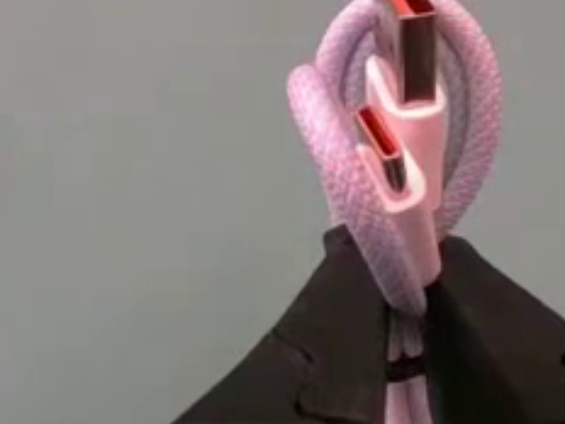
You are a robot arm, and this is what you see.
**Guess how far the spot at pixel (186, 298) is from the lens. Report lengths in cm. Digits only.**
25.6

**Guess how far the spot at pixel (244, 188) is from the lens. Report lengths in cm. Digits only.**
26.4

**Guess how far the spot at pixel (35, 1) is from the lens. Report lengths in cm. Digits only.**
28.1

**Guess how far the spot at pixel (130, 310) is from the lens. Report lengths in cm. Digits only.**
25.6

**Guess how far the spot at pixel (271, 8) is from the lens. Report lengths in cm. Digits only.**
27.6

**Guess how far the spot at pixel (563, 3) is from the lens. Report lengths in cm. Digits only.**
27.1

